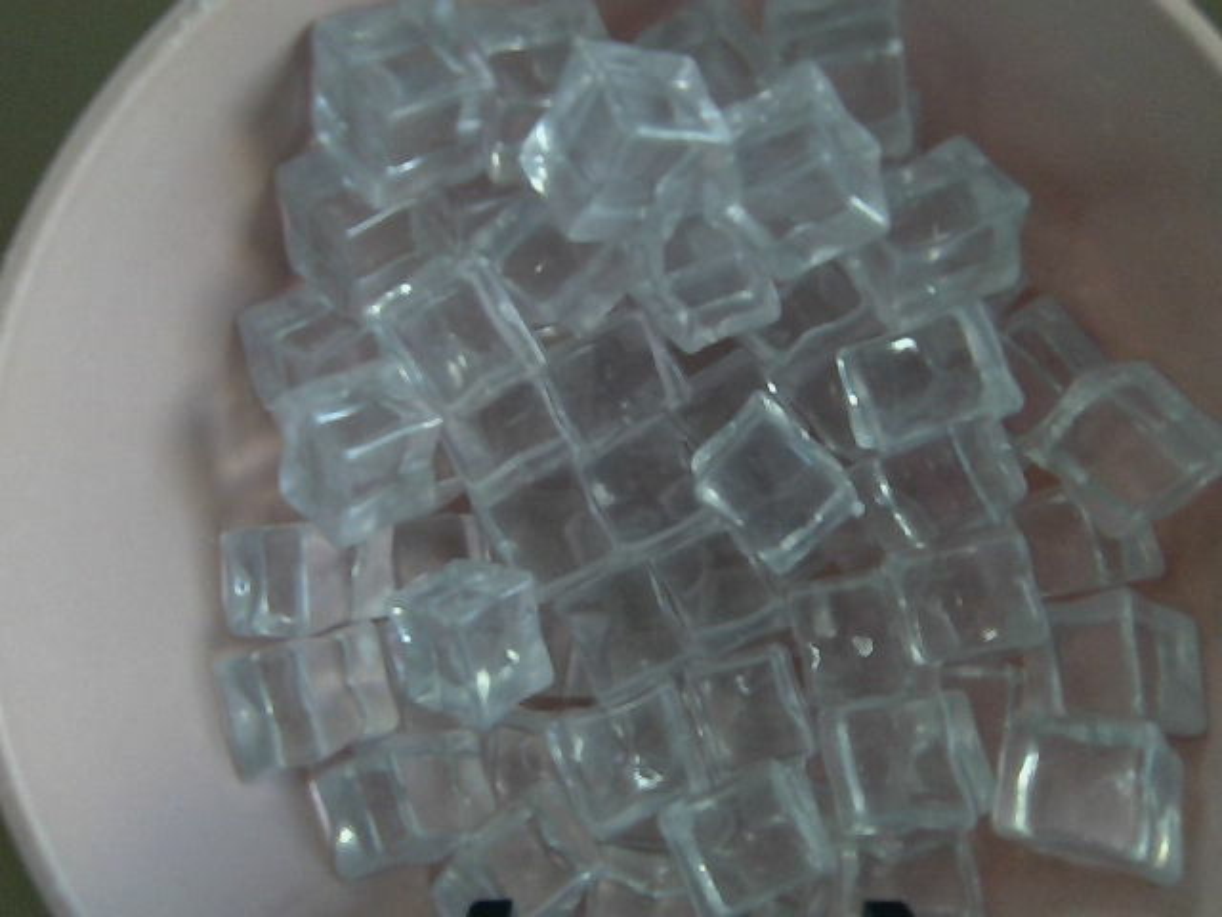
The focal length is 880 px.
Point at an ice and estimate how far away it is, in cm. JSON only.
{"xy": [1089, 784], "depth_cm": 15.1}
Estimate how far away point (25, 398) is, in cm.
12.4
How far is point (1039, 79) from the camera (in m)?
0.141
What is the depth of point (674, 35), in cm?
14.6
